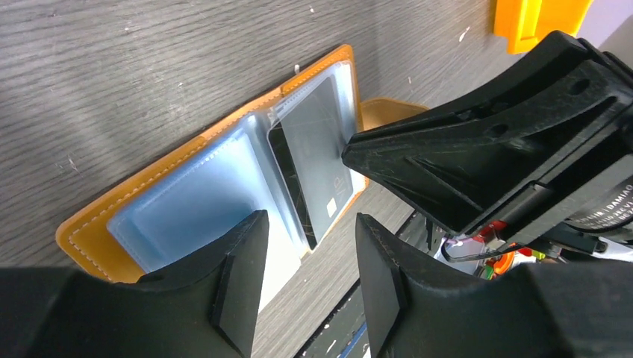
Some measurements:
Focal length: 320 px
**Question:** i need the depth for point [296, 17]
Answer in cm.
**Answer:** 15 cm.

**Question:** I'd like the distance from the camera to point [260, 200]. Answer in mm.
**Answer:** 153 mm.

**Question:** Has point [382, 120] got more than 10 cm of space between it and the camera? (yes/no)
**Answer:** Yes.

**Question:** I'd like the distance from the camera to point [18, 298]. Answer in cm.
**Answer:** 3 cm.

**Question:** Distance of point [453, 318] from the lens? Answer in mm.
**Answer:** 50 mm.

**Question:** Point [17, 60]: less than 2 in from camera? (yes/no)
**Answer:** No.

